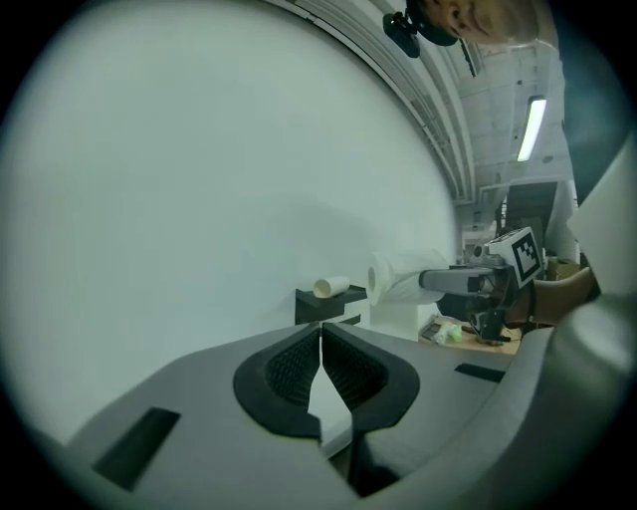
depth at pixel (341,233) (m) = 0.45
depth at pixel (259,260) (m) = 0.30
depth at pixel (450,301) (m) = 0.20
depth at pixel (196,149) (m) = 0.22
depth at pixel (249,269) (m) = 0.29
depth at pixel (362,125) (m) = 0.56
